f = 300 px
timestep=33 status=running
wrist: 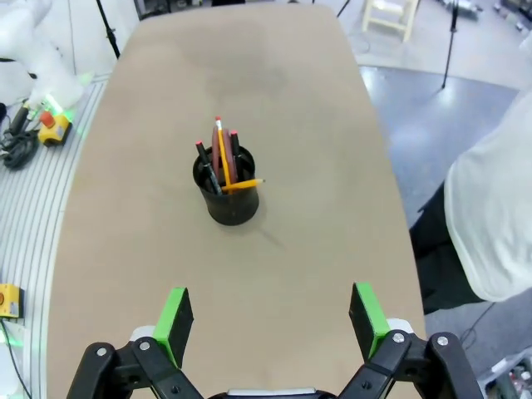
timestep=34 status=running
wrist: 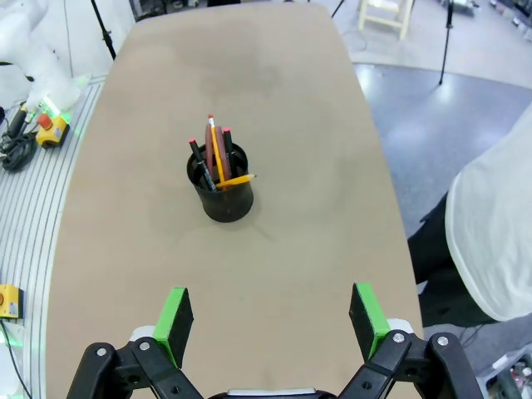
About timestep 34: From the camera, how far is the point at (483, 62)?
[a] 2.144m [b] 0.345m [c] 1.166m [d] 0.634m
[a] 2.144m
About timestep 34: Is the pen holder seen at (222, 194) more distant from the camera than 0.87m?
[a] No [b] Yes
[a] No
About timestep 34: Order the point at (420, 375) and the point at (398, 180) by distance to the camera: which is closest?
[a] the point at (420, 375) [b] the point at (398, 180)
[a] the point at (420, 375)
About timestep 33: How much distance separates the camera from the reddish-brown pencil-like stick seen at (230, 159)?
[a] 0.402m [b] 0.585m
[a] 0.402m
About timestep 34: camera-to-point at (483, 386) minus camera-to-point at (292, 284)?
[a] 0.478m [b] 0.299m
[a] 0.478m
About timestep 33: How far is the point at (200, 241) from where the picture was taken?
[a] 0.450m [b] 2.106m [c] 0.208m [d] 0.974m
[a] 0.450m
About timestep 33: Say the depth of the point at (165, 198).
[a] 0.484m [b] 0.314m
[a] 0.484m
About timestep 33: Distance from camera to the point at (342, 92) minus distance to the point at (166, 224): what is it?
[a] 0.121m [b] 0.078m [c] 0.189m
[a] 0.121m
